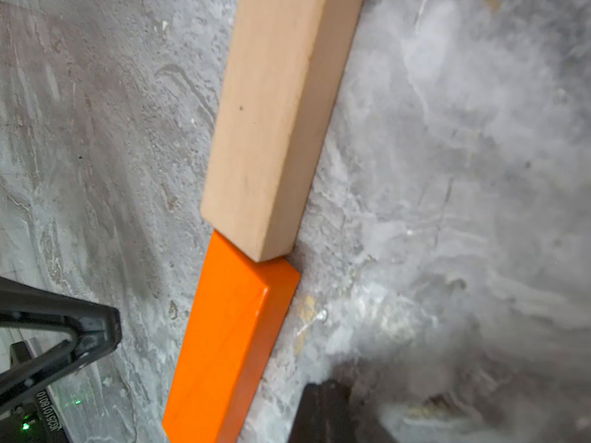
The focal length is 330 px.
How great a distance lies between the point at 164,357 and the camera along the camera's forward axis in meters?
0.165

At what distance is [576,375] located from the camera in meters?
0.058

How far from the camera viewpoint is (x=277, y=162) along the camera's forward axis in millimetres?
84

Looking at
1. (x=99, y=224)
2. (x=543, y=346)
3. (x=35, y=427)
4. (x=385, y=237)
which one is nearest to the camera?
(x=543, y=346)

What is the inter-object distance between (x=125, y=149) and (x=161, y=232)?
48 mm

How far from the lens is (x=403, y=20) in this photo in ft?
0.239

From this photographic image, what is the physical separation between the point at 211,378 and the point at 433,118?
0.099 metres

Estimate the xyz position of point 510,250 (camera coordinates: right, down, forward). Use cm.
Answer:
(4.3, 0.5, 6.3)

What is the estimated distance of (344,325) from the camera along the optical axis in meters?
0.092

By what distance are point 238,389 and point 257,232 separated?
5.0 centimetres

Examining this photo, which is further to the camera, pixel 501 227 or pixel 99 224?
pixel 99 224

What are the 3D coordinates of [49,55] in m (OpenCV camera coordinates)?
(-0.163, -0.103, 0.234)

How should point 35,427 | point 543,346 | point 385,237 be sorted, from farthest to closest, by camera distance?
point 35,427 > point 385,237 > point 543,346

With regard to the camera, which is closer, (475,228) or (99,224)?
(475,228)

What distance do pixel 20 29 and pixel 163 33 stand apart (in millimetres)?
213

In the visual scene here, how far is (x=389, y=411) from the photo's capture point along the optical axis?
8.5cm

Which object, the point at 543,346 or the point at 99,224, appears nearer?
the point at 543,346

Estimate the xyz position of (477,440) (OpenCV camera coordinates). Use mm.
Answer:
(40, 45, 71)

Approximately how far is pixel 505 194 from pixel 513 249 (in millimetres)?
11

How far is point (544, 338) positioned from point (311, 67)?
7.2 cm

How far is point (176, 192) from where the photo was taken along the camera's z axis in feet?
0.475

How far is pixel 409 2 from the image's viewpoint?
0.072m

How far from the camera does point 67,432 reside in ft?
0.923
